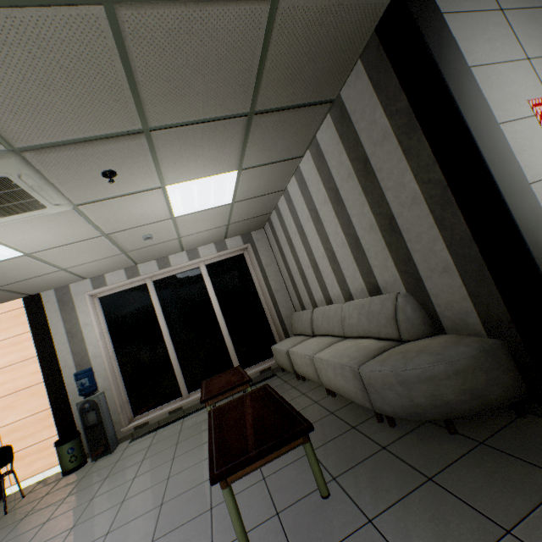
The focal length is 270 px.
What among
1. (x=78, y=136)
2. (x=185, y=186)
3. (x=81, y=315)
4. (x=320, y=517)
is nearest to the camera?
(x=320, y=517)

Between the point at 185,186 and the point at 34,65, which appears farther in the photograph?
the point at 185,186

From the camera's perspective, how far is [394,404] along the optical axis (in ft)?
7.72

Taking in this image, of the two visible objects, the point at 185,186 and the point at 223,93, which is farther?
the point at 185,186

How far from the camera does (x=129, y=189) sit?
316 centimetres

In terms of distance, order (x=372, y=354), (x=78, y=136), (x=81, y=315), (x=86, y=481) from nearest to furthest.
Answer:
(x=78, y=136), (x=372, y=354), (x=86, y=481), (x=81, y=315)

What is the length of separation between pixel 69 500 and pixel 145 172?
4.32 meters

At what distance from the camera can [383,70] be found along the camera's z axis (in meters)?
2.33

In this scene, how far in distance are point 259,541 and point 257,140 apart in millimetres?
3596

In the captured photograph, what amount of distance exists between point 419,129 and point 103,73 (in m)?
2.35

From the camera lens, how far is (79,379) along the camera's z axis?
491 centimetres

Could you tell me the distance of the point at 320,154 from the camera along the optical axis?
11.7 feet

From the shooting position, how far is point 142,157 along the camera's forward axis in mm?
2713

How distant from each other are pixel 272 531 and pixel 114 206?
11.8 ft

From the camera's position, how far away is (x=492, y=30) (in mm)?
2176

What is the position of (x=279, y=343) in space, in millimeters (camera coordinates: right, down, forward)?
(192, 1565, 5855)

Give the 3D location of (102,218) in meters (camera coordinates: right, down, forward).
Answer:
(-2.20, -0.69, 3.55)

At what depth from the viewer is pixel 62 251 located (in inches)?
159

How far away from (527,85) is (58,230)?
500 centimetres

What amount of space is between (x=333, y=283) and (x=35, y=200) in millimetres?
3814

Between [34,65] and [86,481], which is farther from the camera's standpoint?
[86,481]

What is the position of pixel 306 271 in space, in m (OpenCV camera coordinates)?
(0.67, 0.01, 5.17)

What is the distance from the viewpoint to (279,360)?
5.65 meters
